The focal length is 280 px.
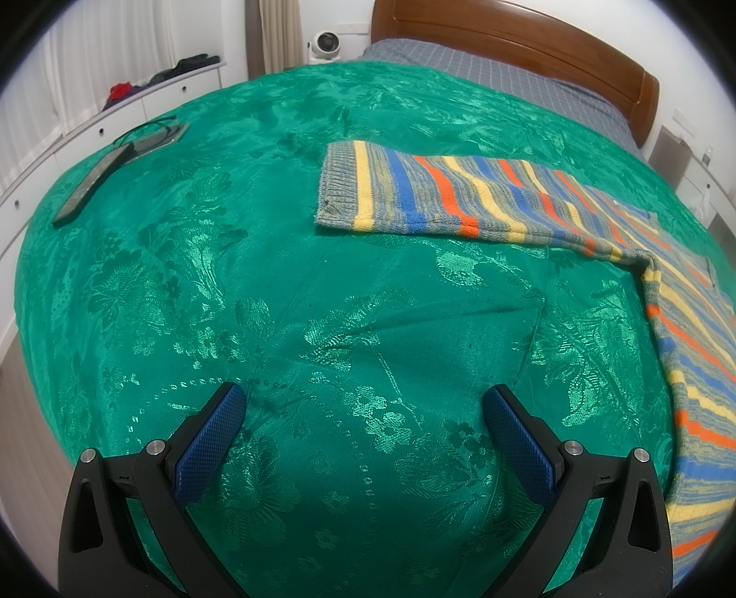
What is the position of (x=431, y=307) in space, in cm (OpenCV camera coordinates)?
(2.8, 0.0, 11.9)

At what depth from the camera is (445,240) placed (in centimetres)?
14.6

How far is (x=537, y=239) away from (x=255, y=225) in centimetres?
16.2

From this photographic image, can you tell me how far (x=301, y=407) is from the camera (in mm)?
93

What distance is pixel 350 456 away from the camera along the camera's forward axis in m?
0.084

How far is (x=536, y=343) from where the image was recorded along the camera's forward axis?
10.9cm

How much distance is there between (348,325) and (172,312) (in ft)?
0.271

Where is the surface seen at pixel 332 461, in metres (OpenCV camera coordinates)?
(-0.010, 0.050, 0.083)

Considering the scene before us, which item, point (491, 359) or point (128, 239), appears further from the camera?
point (128, 239)

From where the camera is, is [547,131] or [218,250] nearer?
[218,250]

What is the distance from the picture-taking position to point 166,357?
3.88 inches

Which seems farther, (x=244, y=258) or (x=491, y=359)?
(x=244, y=258)

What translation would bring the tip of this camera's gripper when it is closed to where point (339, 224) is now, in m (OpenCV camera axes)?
(-0.013, -0.078, 0.016)

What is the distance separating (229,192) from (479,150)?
0.752 feet

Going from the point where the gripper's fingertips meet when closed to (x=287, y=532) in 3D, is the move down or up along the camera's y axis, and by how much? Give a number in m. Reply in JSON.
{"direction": "down", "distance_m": 0.038}

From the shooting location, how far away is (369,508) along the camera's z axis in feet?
0.244

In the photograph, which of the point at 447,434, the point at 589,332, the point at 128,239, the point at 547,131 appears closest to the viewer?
the point at 447,434

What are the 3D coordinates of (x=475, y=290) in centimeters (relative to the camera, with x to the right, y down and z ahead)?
(5.1, -0.8, 12.5)

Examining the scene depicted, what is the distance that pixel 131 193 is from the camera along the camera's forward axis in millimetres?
171

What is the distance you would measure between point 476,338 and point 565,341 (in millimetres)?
48

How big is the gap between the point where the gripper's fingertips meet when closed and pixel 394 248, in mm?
67

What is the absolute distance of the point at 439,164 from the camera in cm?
20.6

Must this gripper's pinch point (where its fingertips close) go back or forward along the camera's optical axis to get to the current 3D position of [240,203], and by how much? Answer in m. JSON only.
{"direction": "forward", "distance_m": 0.029}

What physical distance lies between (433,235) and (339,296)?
0.065 meters

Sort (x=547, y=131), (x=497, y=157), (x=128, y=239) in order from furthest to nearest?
1. (x=547, y=131)
2. (x=497, y=157)
3. (x=128, y=239)

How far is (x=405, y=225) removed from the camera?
147 millimetres

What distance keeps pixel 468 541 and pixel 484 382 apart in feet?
0.199
